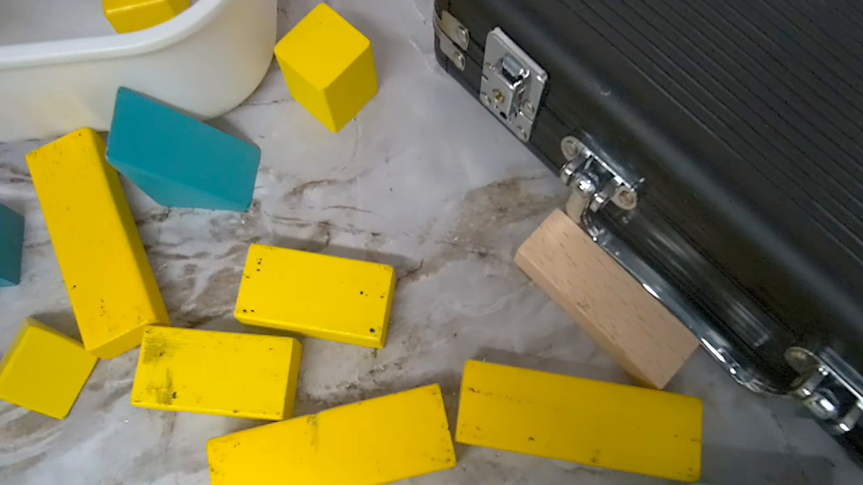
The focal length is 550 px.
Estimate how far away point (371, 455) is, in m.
0.203
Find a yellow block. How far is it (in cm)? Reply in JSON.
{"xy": [108, 272], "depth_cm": 22.1}
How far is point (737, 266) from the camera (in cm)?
18.4
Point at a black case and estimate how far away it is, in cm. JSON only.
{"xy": [852, 66], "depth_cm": 18.2}
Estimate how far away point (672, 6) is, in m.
0.187
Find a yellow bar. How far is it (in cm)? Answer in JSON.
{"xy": [286, 465], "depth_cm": 20.3}
